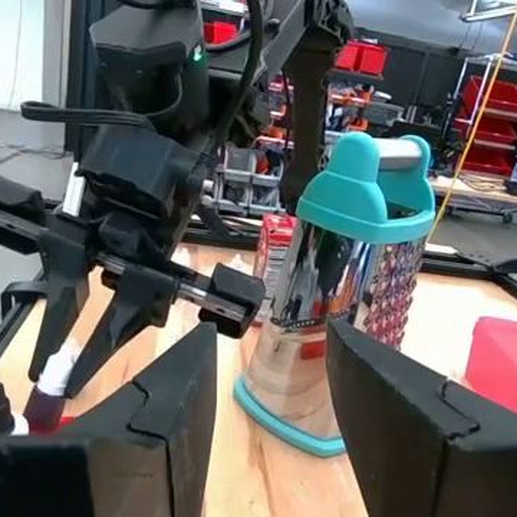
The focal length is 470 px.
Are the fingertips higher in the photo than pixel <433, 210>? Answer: no
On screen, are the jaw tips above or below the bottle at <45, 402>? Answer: above
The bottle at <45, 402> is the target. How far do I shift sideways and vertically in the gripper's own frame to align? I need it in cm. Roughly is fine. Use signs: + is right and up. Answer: [-11, -10]
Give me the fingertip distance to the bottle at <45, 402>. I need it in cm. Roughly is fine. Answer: 18
